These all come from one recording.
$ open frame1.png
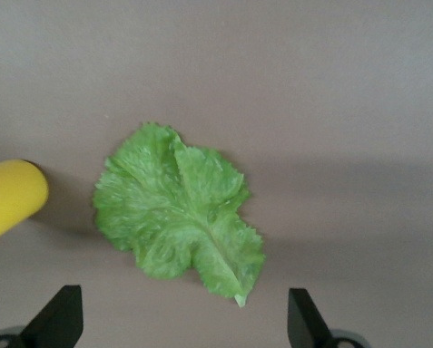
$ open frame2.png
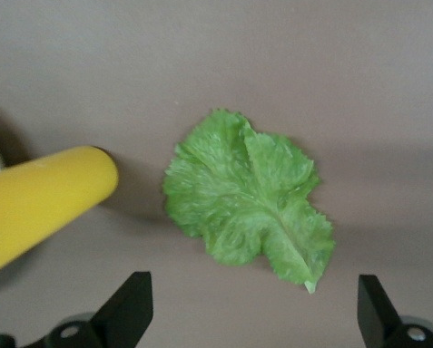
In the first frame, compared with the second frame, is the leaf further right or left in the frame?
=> left
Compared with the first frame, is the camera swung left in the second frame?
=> yes
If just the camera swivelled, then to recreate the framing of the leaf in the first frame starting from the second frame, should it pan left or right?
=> right
